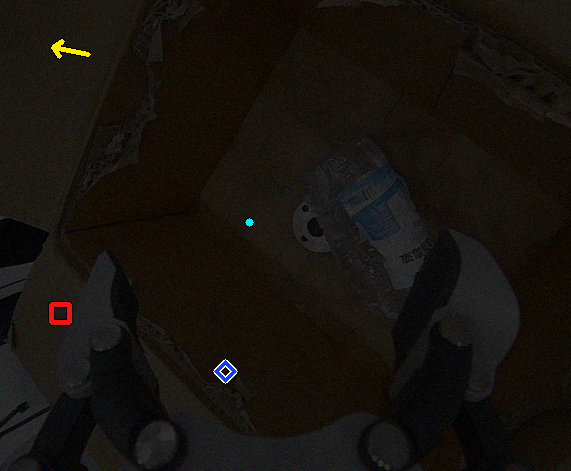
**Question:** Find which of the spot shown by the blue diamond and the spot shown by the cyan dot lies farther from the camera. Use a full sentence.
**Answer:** Between the spot shown by the blue diamond and the spot shown by the cyan dot, the object deeper in the scene is the spot shown by the cyan dot.

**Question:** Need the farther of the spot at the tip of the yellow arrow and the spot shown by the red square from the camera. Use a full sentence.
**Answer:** Between the spot at the tip of the yellow arrow and the spot shown by the red square, the more distant from the lens is the spot shown by the red square.

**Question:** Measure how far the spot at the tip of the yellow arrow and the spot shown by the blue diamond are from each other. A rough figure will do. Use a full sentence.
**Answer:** From the spot at the tip of the yellow arrow to the spot shown by the blue diamond it is 23 centimeters.

